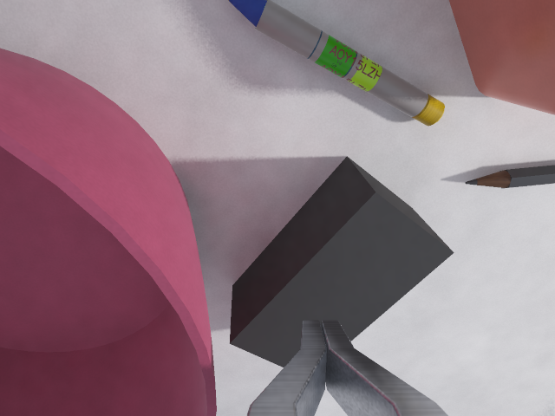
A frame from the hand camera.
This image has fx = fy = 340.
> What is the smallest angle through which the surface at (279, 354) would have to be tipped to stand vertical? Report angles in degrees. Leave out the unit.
90
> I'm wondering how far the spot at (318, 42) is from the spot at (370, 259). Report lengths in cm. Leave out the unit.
8.8
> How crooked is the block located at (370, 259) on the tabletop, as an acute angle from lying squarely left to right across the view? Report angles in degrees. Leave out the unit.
52
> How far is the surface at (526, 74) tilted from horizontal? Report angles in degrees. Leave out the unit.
90
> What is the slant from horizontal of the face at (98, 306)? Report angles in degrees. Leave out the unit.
0
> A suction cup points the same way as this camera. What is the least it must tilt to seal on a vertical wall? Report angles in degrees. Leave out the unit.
62
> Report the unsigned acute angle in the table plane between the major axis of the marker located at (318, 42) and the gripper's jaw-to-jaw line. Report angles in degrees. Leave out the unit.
26
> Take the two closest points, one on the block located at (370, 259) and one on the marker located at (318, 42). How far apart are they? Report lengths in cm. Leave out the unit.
2.9
